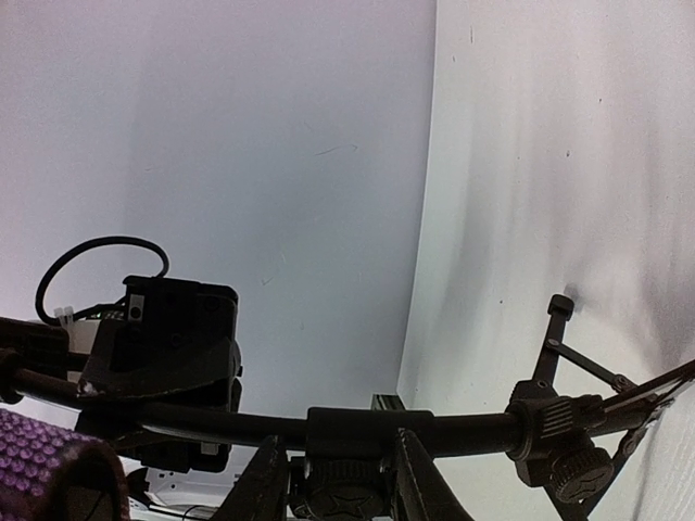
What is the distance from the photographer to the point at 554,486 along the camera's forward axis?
0.092m

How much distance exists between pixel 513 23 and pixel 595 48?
13.8 cm

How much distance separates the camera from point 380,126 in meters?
0.554

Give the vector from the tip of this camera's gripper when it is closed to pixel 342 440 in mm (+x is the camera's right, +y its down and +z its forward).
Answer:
(1, -3, 2)

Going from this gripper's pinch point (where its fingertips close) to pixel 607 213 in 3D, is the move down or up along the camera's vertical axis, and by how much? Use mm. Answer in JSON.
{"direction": "up", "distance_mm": 80}

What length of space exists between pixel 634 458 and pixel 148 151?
668mm

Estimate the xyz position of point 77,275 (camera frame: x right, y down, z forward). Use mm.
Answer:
(-458, 24, 543)

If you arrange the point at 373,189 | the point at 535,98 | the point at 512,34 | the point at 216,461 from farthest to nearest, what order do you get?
1. the point at 373,189
2. the point at 512,34
3. the point at 535,98
4. the point at 216,461

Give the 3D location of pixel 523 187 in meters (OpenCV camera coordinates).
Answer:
(0.151, -0.061, 0.277)

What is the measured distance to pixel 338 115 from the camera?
549 mm

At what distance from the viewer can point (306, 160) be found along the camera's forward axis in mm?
553

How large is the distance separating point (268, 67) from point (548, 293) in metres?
0.516

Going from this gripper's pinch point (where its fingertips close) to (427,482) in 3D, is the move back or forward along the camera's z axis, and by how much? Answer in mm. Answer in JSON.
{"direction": "back", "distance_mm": 26}

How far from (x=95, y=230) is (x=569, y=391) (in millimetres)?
668

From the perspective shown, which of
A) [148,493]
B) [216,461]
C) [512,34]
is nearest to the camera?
[216,461]

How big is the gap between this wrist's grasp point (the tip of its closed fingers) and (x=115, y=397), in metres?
0.072

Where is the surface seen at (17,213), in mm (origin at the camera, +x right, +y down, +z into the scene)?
(-606, -91, 518)

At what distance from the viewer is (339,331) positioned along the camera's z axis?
0.584m

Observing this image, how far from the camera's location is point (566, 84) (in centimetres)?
21.4

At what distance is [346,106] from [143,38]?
0.382m

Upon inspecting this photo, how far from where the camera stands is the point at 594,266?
0.187m

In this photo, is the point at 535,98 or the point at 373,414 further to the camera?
the point at 535,98

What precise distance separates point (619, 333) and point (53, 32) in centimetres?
92.0

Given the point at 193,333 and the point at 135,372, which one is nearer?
the point at 135,372

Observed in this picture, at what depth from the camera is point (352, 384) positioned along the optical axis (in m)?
0.597

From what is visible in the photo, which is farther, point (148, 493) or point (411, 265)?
point (411, 265)

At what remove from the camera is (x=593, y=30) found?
0.575ft
